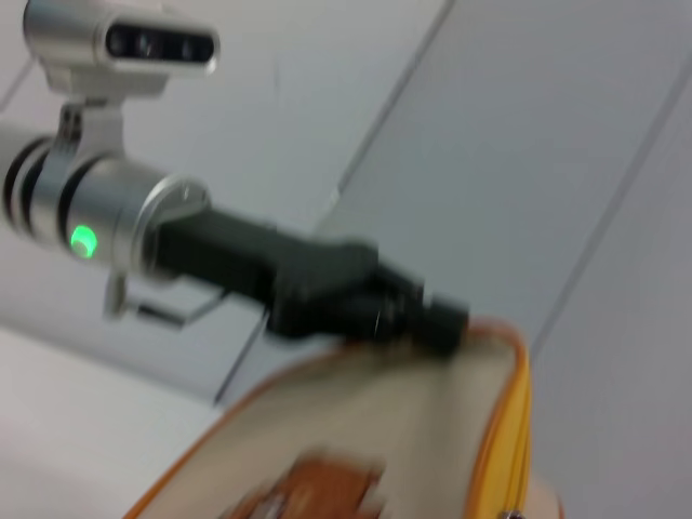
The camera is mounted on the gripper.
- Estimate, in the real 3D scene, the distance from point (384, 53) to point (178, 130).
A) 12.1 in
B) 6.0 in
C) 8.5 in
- A) 12.1 in
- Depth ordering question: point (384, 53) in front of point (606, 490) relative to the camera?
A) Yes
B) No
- B) No
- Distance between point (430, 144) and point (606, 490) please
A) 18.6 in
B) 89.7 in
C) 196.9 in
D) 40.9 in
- A) 18.6 in
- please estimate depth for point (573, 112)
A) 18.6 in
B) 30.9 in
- B) 30.9 in
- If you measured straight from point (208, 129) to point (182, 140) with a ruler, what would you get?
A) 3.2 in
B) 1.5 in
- B) 1.5 in
